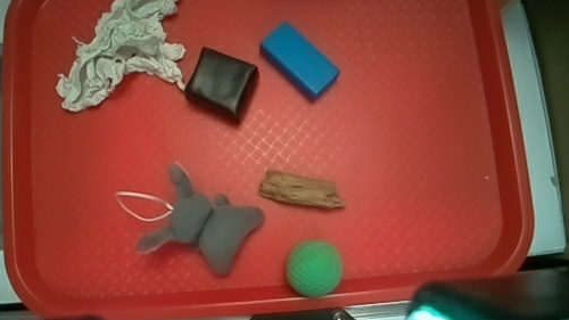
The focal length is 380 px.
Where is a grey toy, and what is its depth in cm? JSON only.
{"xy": [201, 227], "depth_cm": 26.4}
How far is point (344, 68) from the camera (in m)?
0.31
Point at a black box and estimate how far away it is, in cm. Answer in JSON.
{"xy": [223, 85], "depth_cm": 28.0}
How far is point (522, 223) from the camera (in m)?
0.29
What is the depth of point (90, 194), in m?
0.30
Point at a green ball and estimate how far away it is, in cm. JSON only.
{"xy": [315, 269], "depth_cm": 26.4}
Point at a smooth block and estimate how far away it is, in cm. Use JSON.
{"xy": [299, 59], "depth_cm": 29.1}
